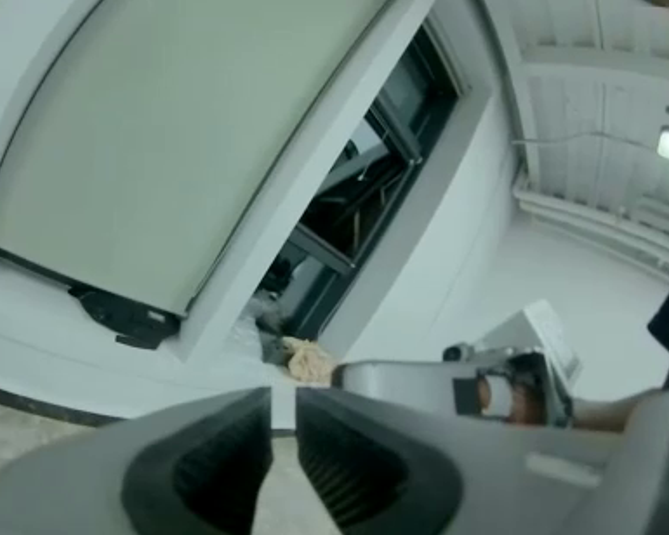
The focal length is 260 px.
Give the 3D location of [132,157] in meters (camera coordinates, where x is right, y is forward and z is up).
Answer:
(-0.541, 0.544, 0.312)

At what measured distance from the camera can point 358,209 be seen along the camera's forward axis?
162.1 centimetres

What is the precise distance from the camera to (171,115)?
1.873ft

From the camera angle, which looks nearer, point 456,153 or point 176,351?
point 176,351

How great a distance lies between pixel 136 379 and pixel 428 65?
2.225 meters

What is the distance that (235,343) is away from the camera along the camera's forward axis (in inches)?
43.64

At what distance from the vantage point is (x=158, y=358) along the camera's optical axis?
71.1 centimetres

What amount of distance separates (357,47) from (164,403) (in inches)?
61.88

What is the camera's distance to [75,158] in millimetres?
439

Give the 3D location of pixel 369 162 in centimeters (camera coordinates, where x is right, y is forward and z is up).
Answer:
(24.0, 164.8, 67.6)

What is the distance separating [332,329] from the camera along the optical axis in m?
1.465

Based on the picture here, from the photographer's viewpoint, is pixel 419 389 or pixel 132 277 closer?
pixel 419 389

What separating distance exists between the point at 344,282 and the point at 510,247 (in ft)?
6.333

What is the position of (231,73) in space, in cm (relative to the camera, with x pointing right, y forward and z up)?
(-28.3, 63.4, 59.4)

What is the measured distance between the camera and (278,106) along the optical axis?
2.557ft

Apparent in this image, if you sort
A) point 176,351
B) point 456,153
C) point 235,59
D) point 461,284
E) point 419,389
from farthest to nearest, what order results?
point 461,284, point 456,153, point 176,351, point 235,59, point 419,389

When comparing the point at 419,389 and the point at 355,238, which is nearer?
the point at 419,389

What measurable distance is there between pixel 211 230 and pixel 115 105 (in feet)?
1.578

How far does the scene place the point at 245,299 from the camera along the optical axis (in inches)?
32.31

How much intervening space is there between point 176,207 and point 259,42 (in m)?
0.600

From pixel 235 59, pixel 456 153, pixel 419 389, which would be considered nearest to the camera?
pixel 419 389

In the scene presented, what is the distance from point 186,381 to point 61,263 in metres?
0.578

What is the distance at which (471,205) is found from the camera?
1672 mm
